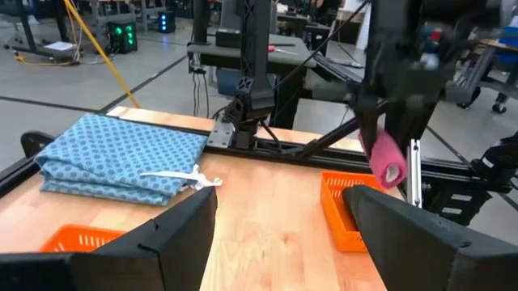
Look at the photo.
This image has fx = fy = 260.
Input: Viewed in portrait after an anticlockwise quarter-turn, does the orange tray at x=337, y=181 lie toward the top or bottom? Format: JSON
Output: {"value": "top"}
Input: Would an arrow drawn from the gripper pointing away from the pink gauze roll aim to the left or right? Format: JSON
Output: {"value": "left"}
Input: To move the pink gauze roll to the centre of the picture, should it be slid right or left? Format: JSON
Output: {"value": "left"}
